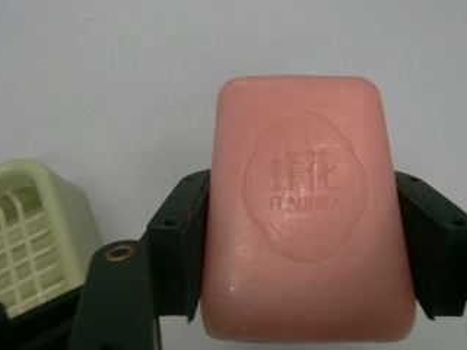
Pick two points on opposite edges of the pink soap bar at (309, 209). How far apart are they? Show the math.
Actual size ≈ 4.9 cm
Edge pixels: (209, 209), (397, 209)
Size in the image = 397 - 209 = 188 px
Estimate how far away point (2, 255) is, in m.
0.148
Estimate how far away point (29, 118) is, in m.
0.204
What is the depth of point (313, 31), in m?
0.239
